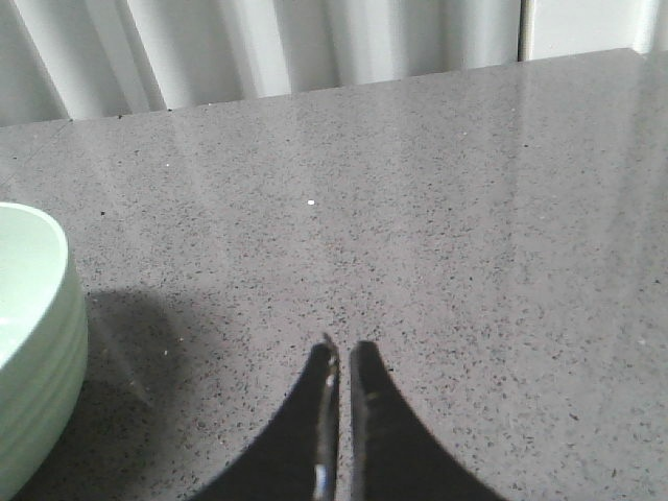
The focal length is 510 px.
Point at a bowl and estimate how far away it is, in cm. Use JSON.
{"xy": [43, 310], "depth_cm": 20.2}
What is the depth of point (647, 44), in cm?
56.8
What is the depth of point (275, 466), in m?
0.070
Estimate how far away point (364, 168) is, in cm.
44.9
